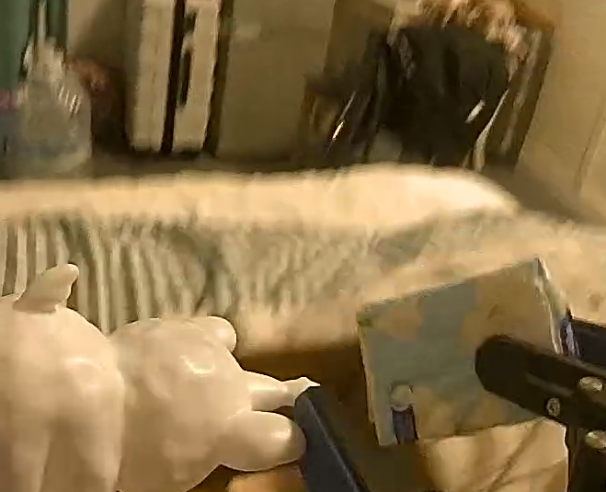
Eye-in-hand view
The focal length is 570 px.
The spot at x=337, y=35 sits 2177 millimeters from the camera.
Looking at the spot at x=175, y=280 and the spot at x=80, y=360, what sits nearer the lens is the spot at x=80, y=360.
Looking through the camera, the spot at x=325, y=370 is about 323 millimeters away.
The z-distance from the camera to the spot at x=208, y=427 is 105 millimeters.
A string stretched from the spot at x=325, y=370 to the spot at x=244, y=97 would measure 1812 millimeters.
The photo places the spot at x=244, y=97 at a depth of 2015 millimeters.
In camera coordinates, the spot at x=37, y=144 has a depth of 1527 millimeters.
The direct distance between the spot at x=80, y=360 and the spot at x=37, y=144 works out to 1641 millimeters.
